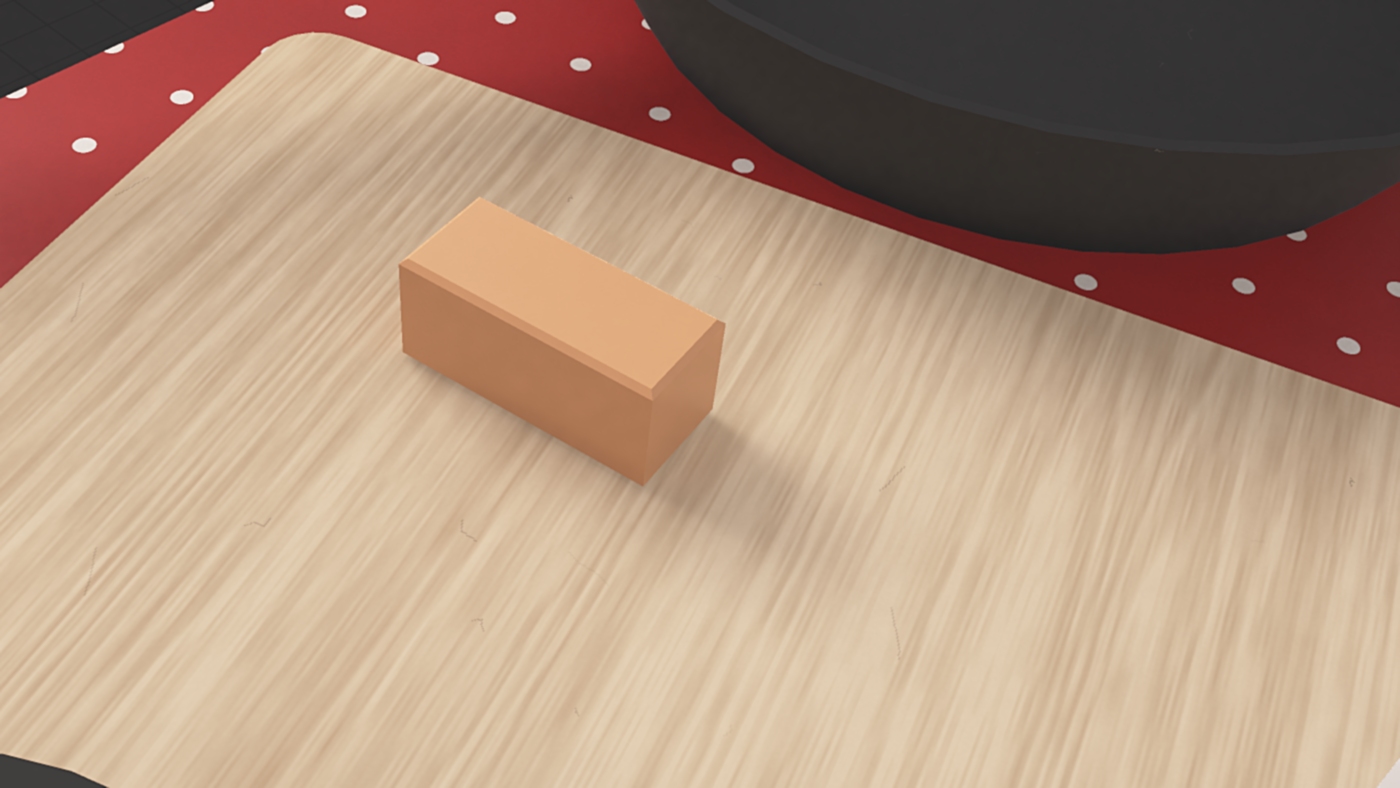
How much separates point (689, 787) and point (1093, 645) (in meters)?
0.07

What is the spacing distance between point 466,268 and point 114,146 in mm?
94

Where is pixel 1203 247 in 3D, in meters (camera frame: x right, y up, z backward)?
(0.101, 0.029, -0.333)

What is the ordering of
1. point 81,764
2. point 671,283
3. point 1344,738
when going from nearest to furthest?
point 81,764 < point 1344,738 < point 671,283

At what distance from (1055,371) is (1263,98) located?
0.10 metres

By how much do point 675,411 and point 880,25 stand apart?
13.8 cm

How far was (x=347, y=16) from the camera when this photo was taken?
1.186 ft

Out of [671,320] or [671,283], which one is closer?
[671,320]

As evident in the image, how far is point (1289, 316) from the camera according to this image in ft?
1.06

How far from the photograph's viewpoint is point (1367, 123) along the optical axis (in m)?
0.36

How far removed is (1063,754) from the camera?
0.822 ft

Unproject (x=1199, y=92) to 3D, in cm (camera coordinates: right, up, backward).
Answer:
(11.1, 6.7, -36.6)

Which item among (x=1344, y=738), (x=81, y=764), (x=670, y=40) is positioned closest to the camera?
(x=81, y=764)

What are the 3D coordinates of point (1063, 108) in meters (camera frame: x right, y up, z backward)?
(0.078, 0.062, -0.357)

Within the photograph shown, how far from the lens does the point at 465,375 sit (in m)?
0.29

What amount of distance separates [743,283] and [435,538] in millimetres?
83

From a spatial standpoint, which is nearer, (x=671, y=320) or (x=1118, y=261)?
(x=671, y=320)

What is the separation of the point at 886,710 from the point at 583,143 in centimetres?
14.1

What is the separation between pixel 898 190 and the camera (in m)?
0.33

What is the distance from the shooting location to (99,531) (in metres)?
0.26

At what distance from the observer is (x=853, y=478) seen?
0.28 meters

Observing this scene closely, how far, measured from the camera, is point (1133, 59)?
14.67 inches

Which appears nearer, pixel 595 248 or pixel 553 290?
pixel 553 290
